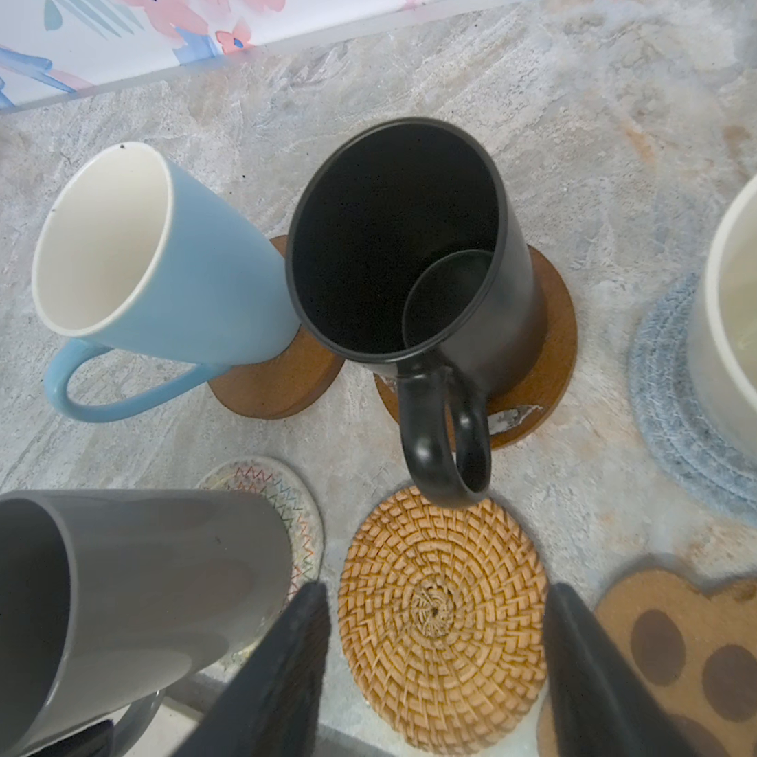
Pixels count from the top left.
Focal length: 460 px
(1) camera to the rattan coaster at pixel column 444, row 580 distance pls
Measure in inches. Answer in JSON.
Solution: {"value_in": 8.6}
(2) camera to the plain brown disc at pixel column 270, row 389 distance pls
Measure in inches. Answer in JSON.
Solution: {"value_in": 10.8}
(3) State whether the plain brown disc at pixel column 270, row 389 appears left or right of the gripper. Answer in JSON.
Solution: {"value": "left"}
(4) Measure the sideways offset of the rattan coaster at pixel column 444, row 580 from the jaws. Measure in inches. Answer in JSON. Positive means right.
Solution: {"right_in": 0.3}
